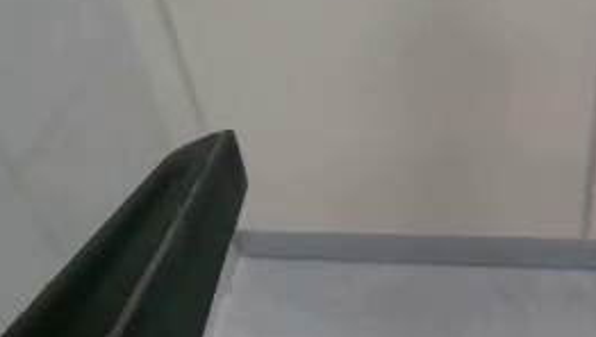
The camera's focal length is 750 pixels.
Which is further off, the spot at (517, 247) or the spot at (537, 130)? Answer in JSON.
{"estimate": "spot at (517, 247)"}
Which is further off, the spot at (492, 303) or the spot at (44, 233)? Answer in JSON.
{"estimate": "spot at (492, 303)"}
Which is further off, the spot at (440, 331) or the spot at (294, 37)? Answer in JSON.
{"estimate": "spot at (440, 331)"}
